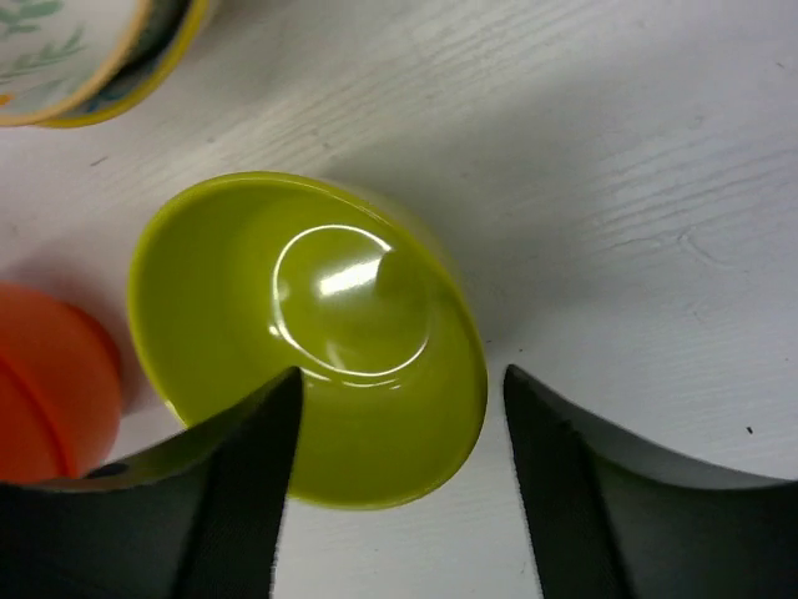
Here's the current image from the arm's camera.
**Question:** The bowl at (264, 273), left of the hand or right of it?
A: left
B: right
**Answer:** A

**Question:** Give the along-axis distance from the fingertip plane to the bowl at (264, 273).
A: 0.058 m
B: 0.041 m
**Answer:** B

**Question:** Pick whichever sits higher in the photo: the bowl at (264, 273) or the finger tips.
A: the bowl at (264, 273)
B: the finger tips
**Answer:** A

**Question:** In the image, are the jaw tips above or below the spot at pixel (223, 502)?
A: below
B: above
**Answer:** B

